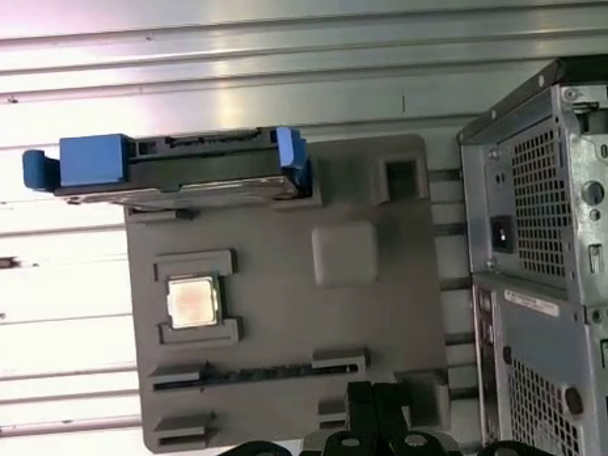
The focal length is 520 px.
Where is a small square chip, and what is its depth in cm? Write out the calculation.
Pixel: (193, 300)
Endpoints: (166, 304), (219, 299)
Size in pixels = √((219 - 166)² + (304 - 299)²) = 53 px
True size ≈ 3.5 cm
Distance from the camera = focal length × true size / size in pixels = 520 × 3.5 / 53 = 34.3 cm
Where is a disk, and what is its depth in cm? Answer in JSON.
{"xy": [180, 168], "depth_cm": 22.2}
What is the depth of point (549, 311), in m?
0.238
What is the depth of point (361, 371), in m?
0.343
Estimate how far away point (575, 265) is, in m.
0.208
